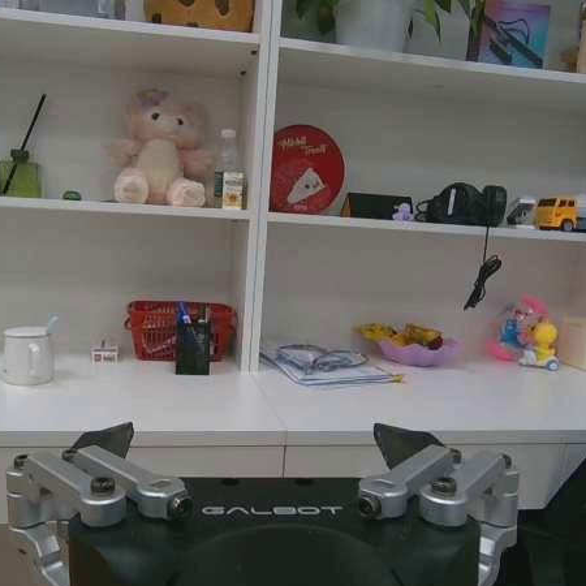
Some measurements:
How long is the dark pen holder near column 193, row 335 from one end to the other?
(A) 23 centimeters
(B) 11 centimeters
(B)
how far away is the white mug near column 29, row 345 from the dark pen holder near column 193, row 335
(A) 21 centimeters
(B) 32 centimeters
(B)
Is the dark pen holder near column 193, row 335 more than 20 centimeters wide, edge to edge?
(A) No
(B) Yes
(A)
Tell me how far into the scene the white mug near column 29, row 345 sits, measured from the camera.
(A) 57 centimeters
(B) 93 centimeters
(B)
